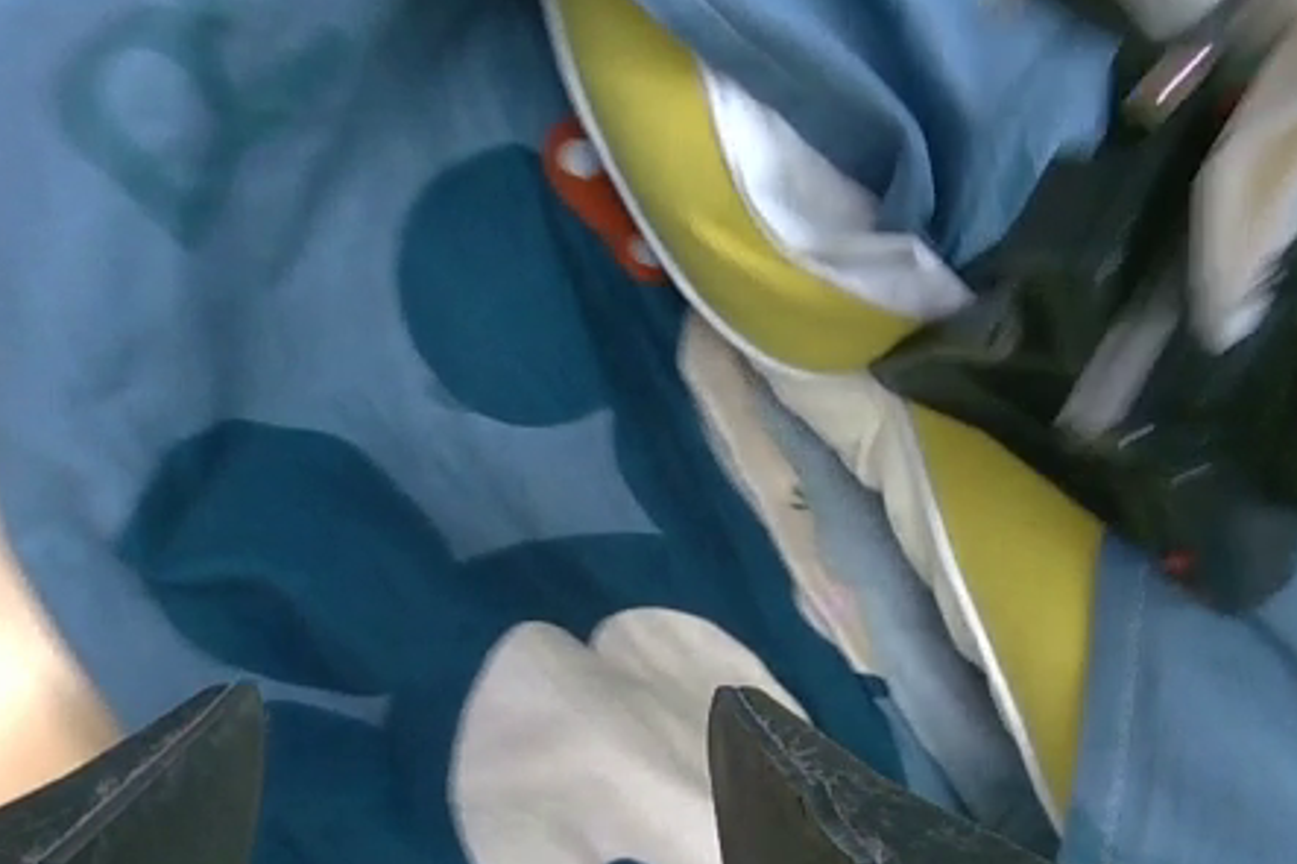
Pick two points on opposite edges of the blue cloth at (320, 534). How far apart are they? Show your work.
Actual size ≈ 14.5 cm
Opposite edges: (72, 645), (677, 377)
Size in the image = √((677 - 72)² + (645 - 377)²) = 662 px
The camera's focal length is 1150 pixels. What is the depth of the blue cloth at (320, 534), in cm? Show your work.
Distance = focal length · actual size / size in the image = 1150 · 14.5 / 662 = 25.2 cm
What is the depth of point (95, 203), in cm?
21.8
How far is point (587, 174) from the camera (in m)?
0.26
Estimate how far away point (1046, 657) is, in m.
0.24
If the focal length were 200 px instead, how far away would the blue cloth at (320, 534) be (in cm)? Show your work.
Distance = focal length · actual size / size in the image = 200 · 14.5 / 662 = 4.4 cm
